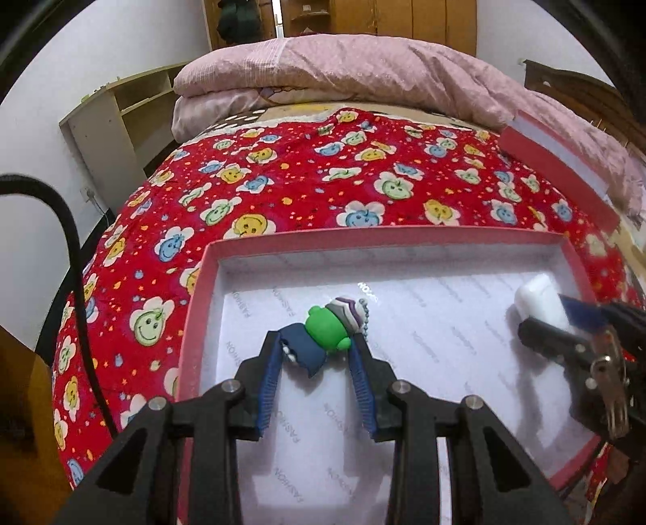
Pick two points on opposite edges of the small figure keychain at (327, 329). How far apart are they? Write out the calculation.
Actual size ≈ 4.9 cm
Opposite edges: (288, 359), (365, 301)
Apparent size = sqrt((365 - 288)^2 + (359 - 301)^2) = 96 px
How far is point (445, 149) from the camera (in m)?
0.283
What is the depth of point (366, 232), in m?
0.136
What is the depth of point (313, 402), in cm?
11.6
